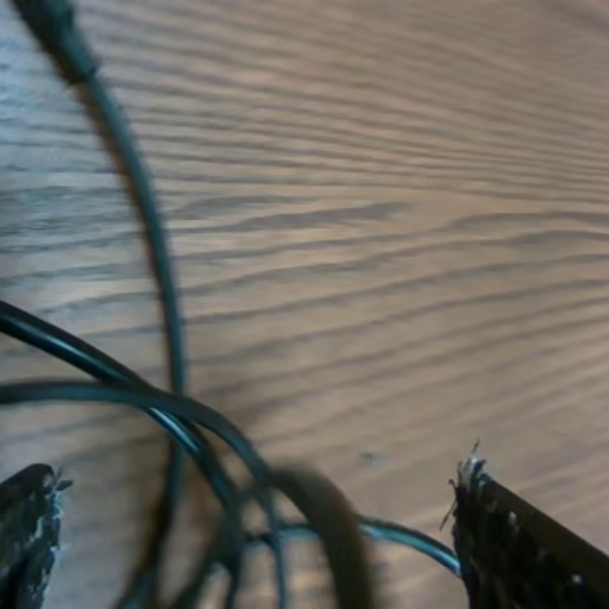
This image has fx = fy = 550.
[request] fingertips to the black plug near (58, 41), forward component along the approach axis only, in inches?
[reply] 2.6 in from the fingertips.
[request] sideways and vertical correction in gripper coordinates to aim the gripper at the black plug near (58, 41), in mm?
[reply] Shift 46 mm to the left and 71 mm up.
